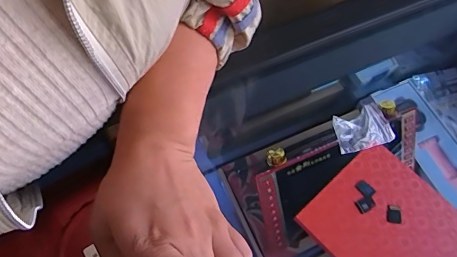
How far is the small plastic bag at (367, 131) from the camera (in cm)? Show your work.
Edge pixels: (336, 136), (388, 121)
Real size ≈ 5.0 cm
Size in pixels = √((388 - 336)² + (136 - 121)²) = 54 px
Focal length ≈ 410 px
Distance from the camera = focal length × real size / size in pixels = 410 × 5.0 / 54 = 38.0 cm
